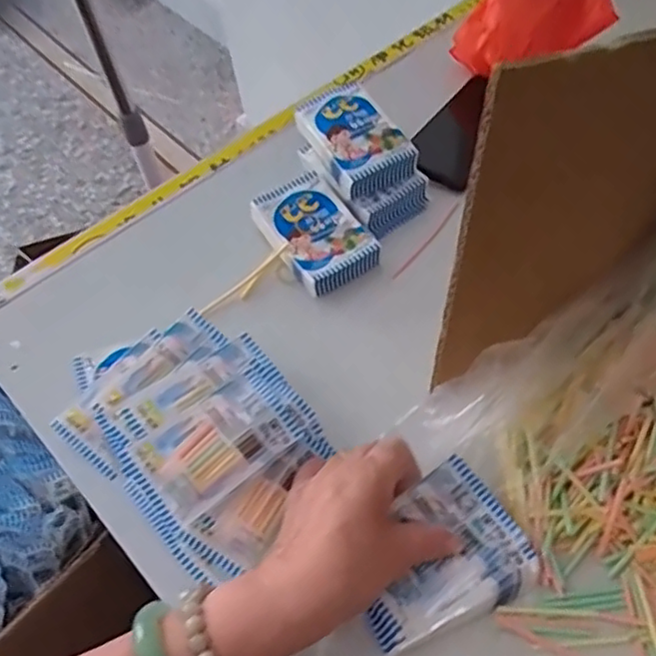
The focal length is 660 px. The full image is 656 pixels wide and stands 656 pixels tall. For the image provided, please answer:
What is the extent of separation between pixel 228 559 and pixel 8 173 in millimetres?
1563

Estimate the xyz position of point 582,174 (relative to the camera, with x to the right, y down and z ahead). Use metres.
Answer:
(0.156, -0.093, 0.400)

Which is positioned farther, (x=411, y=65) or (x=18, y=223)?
(x=18, y=223)

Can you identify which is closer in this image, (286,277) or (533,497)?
(533,497)

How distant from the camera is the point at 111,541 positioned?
0.537 metres

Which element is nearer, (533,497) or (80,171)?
(533,497)

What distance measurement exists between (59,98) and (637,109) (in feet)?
5.862

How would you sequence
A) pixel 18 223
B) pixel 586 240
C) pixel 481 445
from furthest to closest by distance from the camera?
pixel 18 223
pixel 481 445
pixel 586 240

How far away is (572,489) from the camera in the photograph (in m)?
0.431

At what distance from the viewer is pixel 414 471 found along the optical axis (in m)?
0.409

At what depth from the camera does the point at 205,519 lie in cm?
42.0

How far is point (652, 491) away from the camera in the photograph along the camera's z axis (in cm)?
41.1

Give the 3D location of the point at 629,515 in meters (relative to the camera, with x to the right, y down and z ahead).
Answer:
(0.197, 0.123, 0.412)

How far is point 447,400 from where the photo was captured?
1.396 feet

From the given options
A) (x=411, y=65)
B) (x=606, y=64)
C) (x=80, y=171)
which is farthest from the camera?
(x=80, y=171)

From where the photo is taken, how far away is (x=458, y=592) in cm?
39.4

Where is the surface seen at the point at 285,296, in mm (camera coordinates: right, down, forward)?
(-35, -26, 555)

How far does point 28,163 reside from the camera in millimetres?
1696

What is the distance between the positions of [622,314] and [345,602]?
247mm

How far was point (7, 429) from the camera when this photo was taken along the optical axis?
22.98 inches

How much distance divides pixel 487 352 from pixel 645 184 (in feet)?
0.465

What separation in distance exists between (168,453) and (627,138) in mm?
347

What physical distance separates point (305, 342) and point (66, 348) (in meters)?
0.207
